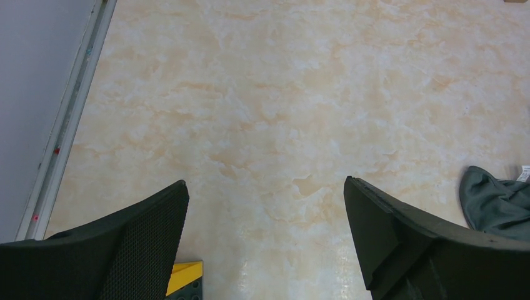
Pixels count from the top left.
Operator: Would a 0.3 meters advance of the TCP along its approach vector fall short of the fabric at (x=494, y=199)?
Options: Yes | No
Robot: No
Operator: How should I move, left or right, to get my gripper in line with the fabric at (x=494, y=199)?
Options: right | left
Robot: right
